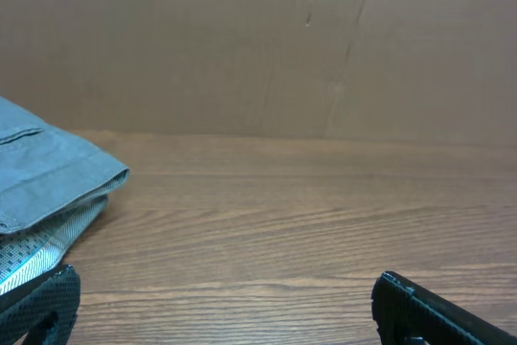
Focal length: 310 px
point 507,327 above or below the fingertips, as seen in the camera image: below
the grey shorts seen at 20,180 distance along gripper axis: 16.6 centimetres
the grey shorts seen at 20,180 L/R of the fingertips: left
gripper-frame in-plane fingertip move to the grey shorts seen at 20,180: left by 18.0 centimetres, then down by 5.1 centimetres
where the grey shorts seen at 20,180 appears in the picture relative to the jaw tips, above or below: above
